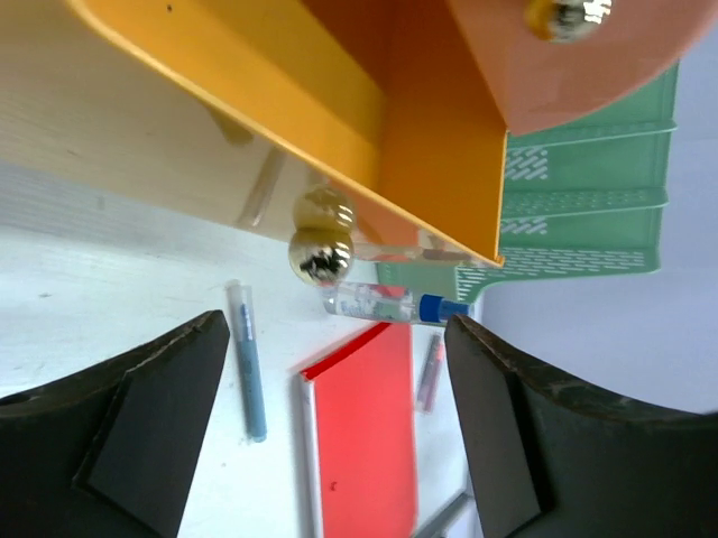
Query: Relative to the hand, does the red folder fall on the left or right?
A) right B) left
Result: A
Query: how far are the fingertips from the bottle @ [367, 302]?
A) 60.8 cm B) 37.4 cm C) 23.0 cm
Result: C
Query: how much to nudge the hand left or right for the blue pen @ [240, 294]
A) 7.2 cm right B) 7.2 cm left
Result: B
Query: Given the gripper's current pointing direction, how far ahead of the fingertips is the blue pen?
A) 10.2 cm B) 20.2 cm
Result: A
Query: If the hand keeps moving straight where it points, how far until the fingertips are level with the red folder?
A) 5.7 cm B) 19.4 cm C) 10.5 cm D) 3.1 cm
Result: C
